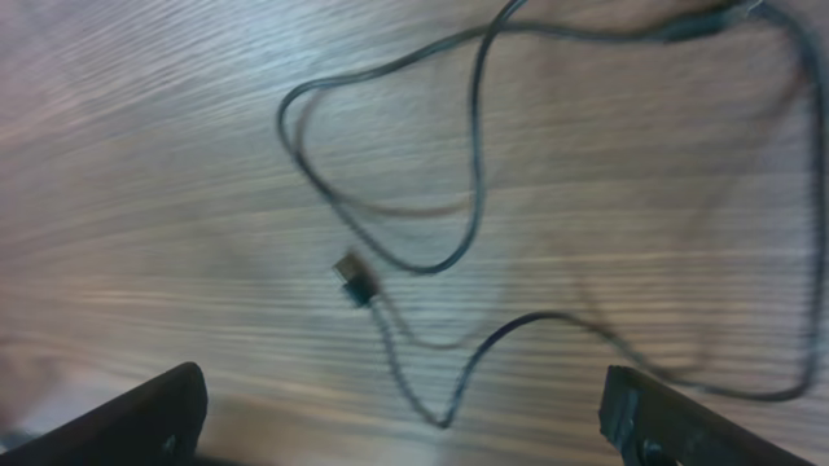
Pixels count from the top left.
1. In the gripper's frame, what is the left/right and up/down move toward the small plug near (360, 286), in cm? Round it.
3 centimeters to the left, 6 centimeters down
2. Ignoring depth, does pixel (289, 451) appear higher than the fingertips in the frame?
no
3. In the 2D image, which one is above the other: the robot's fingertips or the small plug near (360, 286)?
the small plug near (360, 286)
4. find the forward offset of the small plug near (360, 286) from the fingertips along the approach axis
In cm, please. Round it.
around 14 centimeters
